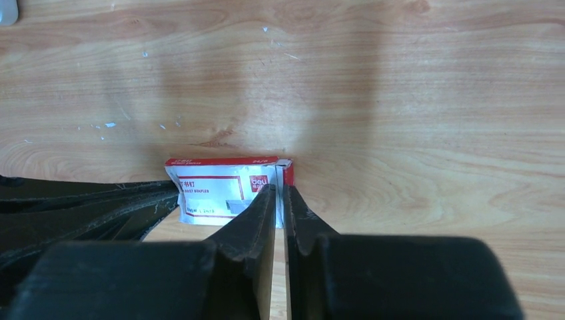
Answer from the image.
> what is distance of point (178,51) to the camera
Reply in plain English.
The depth of point (178,51) is 146 millimetres.
> Point (23,15) vs point (404,82): how much deeper into the scene is the first? Reply in plain English.
How much farther point (23,15) is than point (404,82) from the camera: 39 millimetres.
> What distance is point (326,202) from the camera at? Reply in plain English.
The distance between the lens and point (326,202) is 157 millimetres.
> Tell me how far into the scene point (469,219) sits, measured from the camera. Reply in plain English.
The range from the camera to point (469,219) is 140 millimetres.
> point (18,88) vs point (200,170), which is further away
Reply in plain English.
Of point (18,88) and point (200,170), the one farther from the camera is point (18,88).
> Tell me how far it is between point (469,219) and point (404,82). Reply in plain English.
A string stretched from point (469,219) to point (404,82) would measure 76 millimetres.
